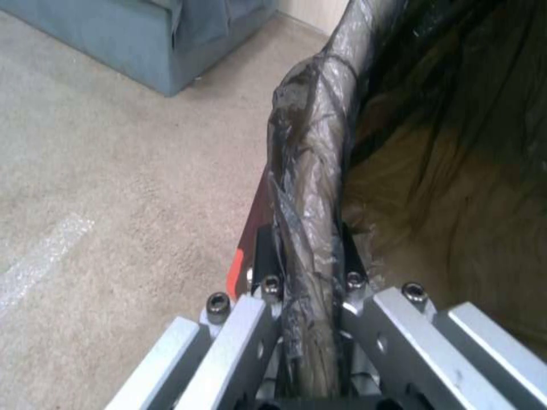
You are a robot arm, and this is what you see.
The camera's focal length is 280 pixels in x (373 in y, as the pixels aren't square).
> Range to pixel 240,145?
Depth: 26.4 inches.
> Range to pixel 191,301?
Depth: 16.9 inches.
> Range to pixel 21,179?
Depth: 18.6 inches.
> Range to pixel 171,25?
Depth: 23.8 inches.
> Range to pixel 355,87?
Depth: 4.9 inches.
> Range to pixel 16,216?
Depth: 17.1 inches.
